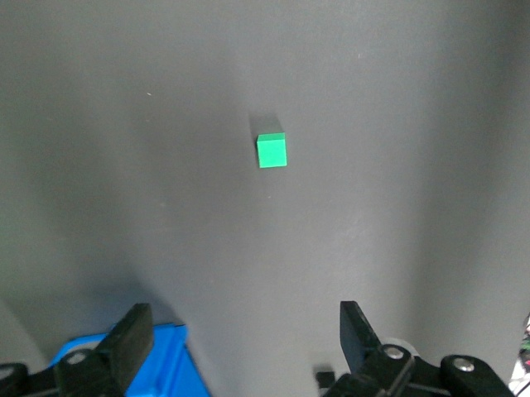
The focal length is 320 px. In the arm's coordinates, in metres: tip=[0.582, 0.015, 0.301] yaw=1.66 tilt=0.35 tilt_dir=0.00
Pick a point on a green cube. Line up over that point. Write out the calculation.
Green cube: pixel (271, 144)
Where the gripper would land: (265, 160)
Gap right in the picture ≈ 0.009 m
Gap up in the picture ≈ 0.020 m
Picture right, in the arm's axes = (cos(yaw), sin(yaw)) = (cos(1.66), sin(1.66)) = (-0.089, 0.996)
Picture up, in the arm's axes = (-sin(yaw), cos(yaw)) = (-0.996, -0.089)
Move = gap right · picture right + gap up · picture up = 0.009 · (-0.089, 0.996) + 0.020 · (-0.996, -0.089) = (-0.021, 0.007) m
Goal = tip + move = (0.582, 0.015) + (-0.021, 0.007) = (0.561, 0.022) m
Distance to move = √((-0.021)² + 0.007²) = 0.022 m
Lined up to begin with (within 0.02 m)? 0.022 ≥ 0.02, so no
